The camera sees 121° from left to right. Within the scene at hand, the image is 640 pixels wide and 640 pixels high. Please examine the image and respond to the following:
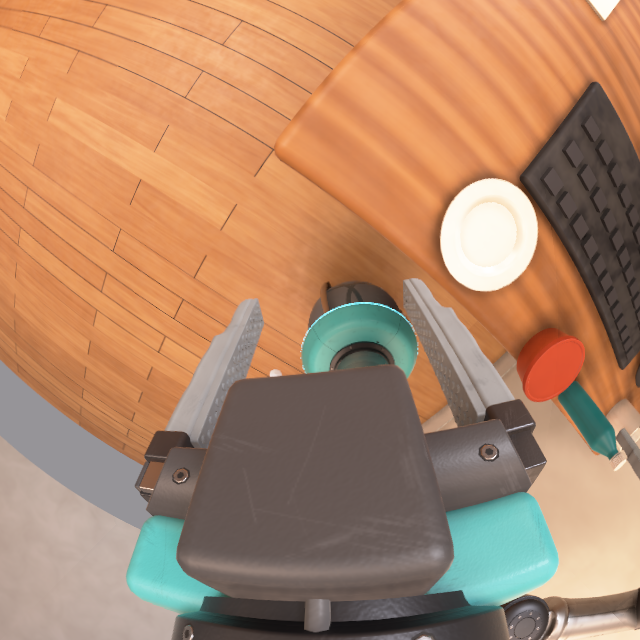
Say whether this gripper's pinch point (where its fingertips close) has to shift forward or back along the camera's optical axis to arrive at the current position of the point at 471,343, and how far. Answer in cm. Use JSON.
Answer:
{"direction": "back", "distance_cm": 6.7}

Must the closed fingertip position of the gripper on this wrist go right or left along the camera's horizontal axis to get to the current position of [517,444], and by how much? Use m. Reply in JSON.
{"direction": "right", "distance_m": 0.044}

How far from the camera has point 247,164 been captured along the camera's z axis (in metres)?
0.95

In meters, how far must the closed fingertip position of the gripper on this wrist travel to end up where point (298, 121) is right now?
0.22

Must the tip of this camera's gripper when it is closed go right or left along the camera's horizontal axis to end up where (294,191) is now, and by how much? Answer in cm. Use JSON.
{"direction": "left", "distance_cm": 9.6}

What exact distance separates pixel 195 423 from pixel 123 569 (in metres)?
4.47

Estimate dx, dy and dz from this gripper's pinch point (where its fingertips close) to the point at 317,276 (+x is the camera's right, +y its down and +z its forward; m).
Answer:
(-0.016, -0.158, 0.990)

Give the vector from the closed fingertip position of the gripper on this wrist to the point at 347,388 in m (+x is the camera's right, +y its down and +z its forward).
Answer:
(-0.002, 0.021, -0.122)

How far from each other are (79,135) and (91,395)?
1553mm

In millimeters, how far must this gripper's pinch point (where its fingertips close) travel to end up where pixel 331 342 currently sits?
668

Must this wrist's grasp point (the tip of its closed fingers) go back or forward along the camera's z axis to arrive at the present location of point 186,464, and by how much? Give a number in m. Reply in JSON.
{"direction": "back", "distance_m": 0.108}

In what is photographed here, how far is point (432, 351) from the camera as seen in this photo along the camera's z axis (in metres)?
0.12

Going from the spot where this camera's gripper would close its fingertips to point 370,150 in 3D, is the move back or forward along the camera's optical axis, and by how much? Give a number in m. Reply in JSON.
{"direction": "forward", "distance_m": 0.113}

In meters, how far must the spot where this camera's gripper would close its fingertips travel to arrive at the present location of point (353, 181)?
0.19

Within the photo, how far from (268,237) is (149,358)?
899mm

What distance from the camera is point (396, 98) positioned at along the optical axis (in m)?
0.25

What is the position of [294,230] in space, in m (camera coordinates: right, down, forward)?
(-0.093, -0.327, 1.071)

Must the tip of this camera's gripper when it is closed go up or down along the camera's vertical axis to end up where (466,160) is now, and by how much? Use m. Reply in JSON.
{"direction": "up", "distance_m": 0.168}

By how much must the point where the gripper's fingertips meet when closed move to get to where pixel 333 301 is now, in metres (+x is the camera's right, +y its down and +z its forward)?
(0.036, -0.048, 0.787)

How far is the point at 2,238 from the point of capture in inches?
40.13
